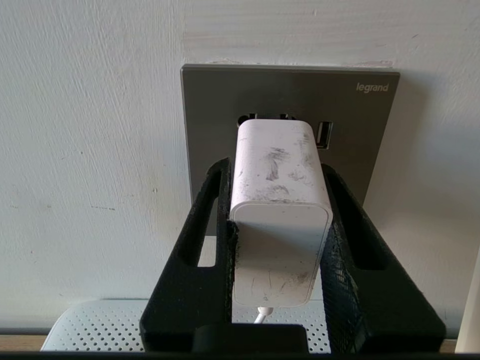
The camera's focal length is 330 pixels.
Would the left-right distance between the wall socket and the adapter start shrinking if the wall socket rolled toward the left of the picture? Yes
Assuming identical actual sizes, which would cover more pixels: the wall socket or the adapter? The adapter
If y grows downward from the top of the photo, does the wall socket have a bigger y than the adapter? No
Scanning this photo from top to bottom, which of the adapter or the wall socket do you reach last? The adapter
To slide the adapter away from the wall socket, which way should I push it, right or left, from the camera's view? Left
